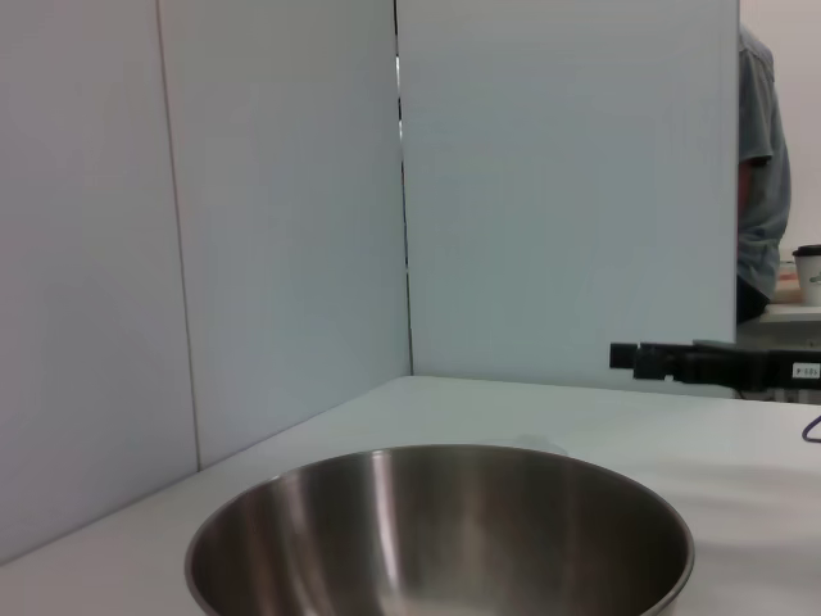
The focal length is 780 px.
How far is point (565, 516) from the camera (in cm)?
41.7
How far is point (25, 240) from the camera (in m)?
0.552
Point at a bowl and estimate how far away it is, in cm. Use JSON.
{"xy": [436, 534], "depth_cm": 44.3}
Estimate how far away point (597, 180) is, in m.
0.909
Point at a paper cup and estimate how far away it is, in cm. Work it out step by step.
Position in the image: (808, 272)
Edge pixels: (806, 245), (806, 304)
Apparent size = 304 − 245 = 59 px
Real size ≈ 12.3 cm
Distance from the camera = focal length × real size ÷ apparent size = 780 × 12.3 ÷ 59 = 162.6 cm
